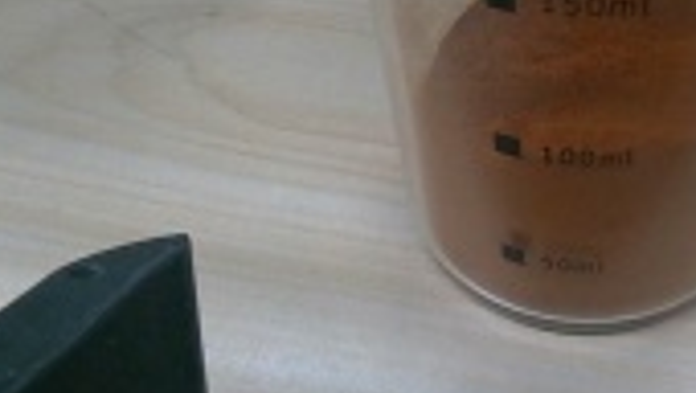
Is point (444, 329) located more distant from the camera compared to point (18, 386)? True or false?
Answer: True.
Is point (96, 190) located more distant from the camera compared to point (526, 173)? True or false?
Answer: True.
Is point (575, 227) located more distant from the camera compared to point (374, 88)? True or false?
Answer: False.
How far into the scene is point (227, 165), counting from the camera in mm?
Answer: 204 mm.
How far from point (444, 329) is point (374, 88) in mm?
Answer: 71 mm.
